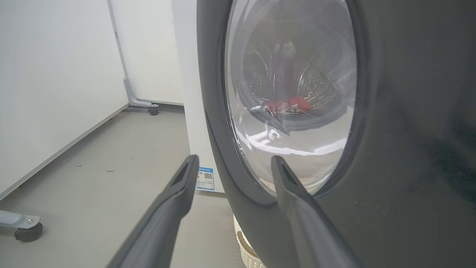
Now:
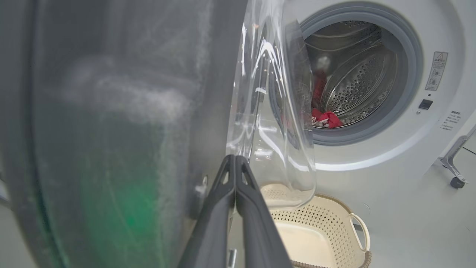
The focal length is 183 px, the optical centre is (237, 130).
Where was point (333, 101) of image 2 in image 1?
[303, 87]
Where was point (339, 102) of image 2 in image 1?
[309, 88]
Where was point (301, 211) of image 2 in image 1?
hidden
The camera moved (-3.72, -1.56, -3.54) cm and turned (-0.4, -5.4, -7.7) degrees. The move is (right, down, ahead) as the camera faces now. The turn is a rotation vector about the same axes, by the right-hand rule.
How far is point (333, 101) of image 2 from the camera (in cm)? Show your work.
In image 1: (303, 87)
Lens distortion: small
With the camera's turn undone = (303, 87) rotated by (0.4, 5.4, 7.7) degrees = (329, 95)
Parallax in y = 95 - 101 = -6 px, too small to triangulate
Estimated depth ≈ 73.1 cm
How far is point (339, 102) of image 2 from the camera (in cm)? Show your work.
In image 1: (309, 88)
Lens distortion: small
With the camera's turn undone = (309, 88) rotated by (0.4, 5.4, 7.7) degrees = (335, 96)
Parallax in y = 96 - 102 = -6 px, too small to triangulate
Estimated depth ≈ 72.6 cm
